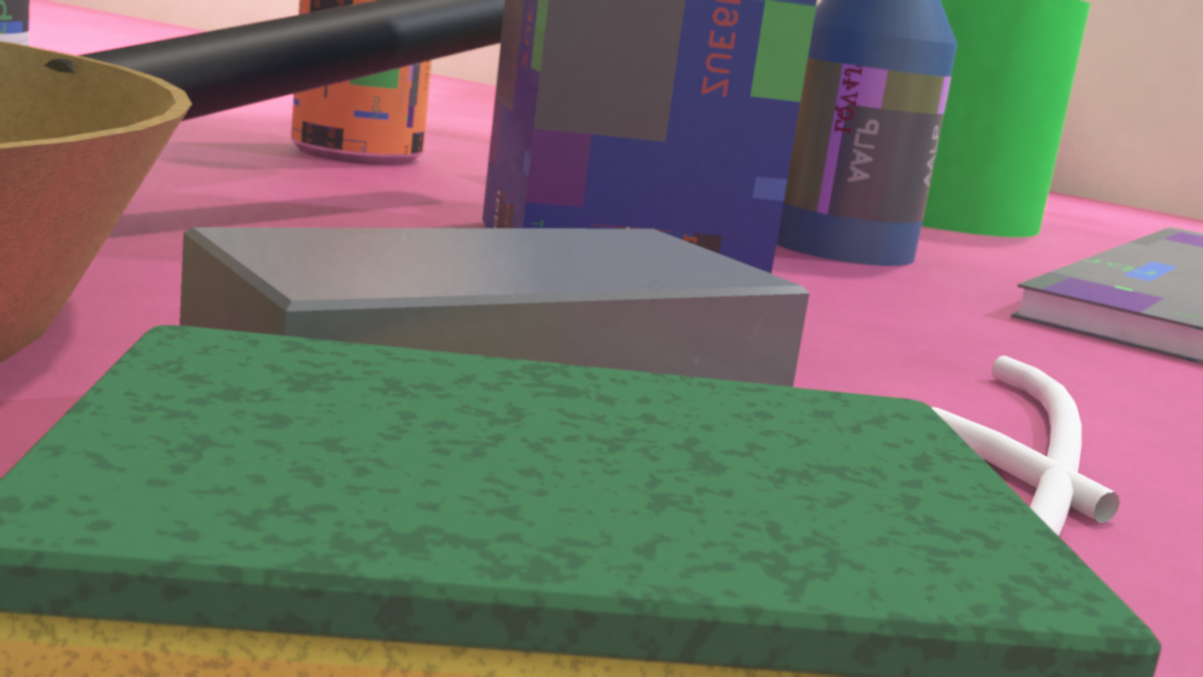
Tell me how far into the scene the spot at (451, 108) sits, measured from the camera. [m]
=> 0.736 m
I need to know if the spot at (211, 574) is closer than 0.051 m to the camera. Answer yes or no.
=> No
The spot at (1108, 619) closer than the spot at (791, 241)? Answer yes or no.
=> Yes
